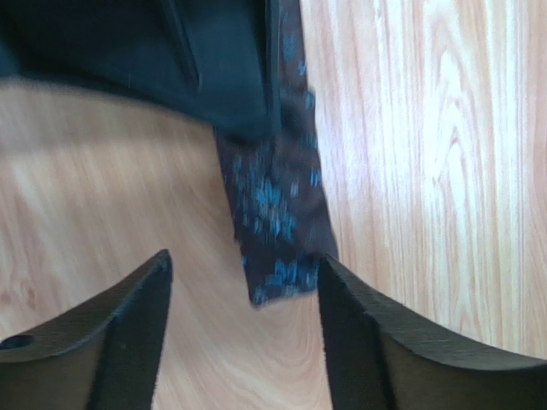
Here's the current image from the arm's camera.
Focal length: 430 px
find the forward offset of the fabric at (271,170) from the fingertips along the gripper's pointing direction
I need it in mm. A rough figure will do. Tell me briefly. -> 32 mm forward.
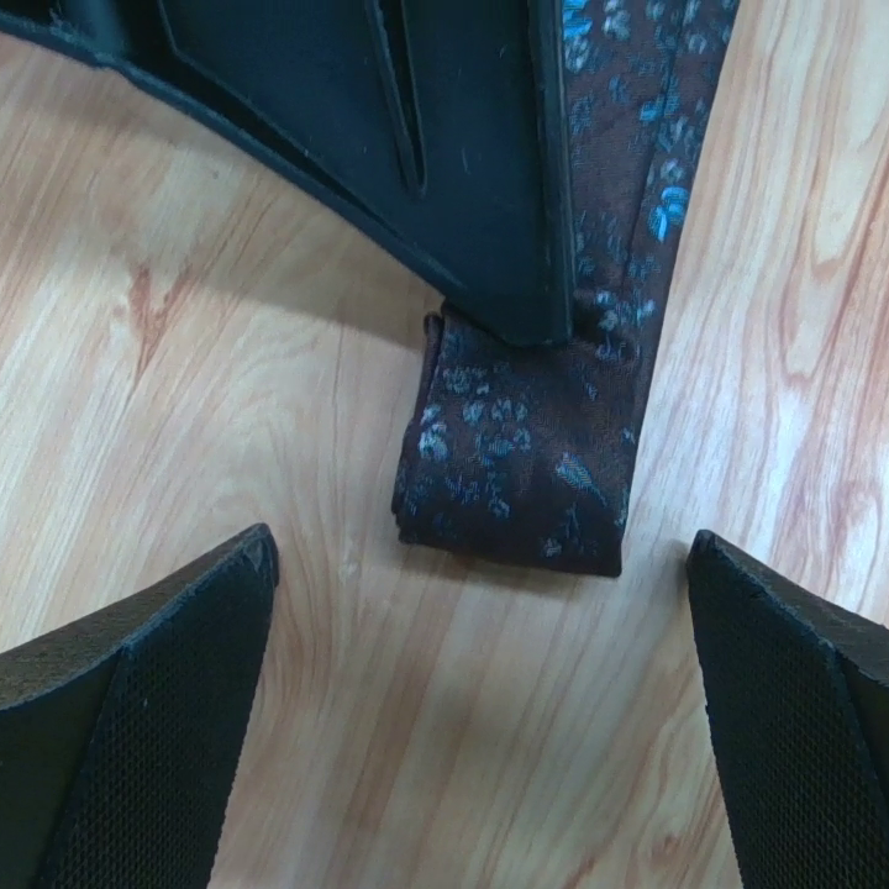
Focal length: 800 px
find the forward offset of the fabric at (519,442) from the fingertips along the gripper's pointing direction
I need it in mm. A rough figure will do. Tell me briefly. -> 7 mm forward.
